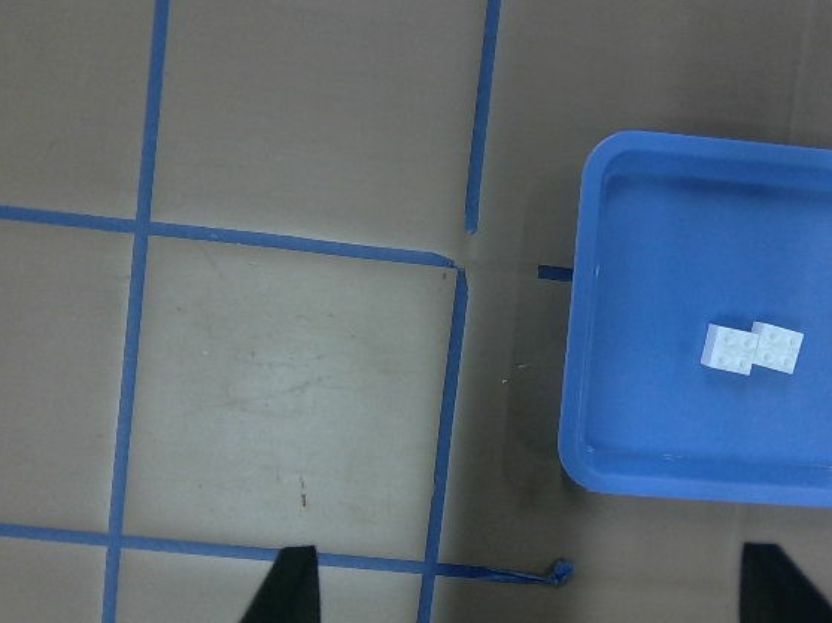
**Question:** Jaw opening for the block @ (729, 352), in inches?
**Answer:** roughly 1.4 in

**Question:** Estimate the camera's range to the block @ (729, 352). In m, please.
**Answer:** Depth: 0.522 m.

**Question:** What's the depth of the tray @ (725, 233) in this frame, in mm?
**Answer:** 536 mm or so.

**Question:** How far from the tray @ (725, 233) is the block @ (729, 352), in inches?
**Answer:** That's roughly 3.6 in.

